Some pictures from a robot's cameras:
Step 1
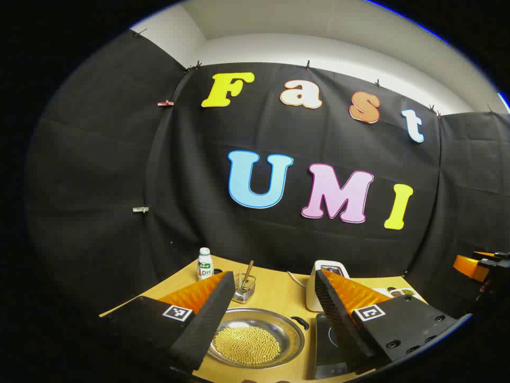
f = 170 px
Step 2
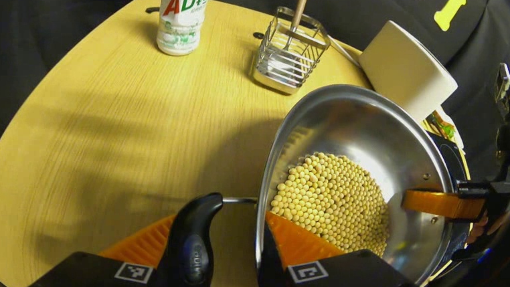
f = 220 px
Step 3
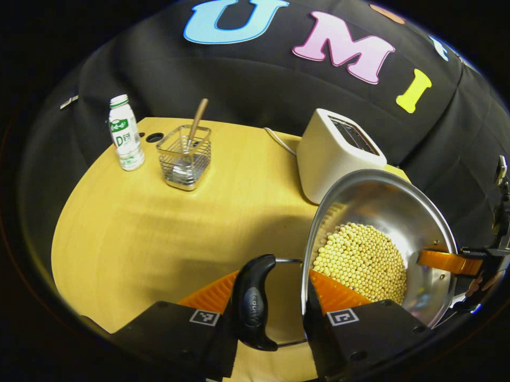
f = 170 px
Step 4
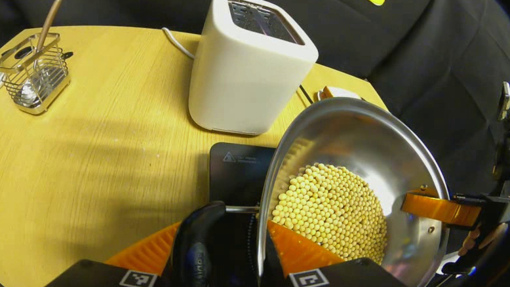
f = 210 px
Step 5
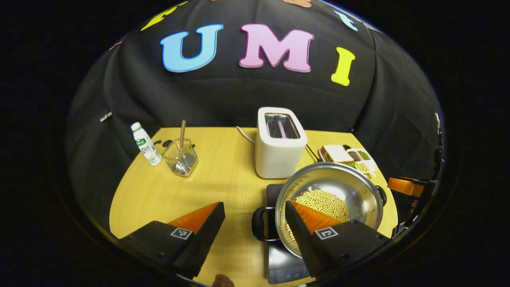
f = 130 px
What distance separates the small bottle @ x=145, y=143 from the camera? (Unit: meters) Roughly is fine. about 0.33 meters
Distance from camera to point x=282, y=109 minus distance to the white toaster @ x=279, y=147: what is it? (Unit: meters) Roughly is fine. about 0.14 meters
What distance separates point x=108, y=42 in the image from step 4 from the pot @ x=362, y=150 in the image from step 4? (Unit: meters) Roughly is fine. about 0.53 meters
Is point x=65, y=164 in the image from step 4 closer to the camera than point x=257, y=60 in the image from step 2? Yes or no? yes
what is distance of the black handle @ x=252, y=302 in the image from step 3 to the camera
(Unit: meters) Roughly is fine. about 0.08 meters
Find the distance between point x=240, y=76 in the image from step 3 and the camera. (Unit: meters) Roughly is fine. about 0.47 meters
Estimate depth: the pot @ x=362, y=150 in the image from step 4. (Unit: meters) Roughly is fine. about 0.23 meters
